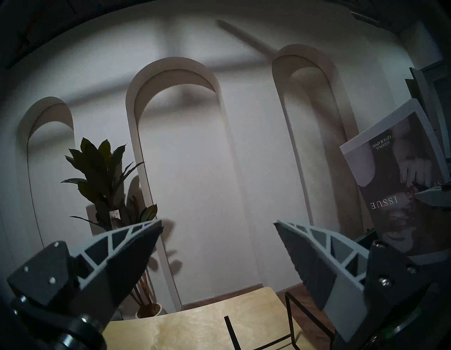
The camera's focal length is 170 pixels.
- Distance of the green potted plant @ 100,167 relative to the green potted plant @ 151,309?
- 1124 millimeters
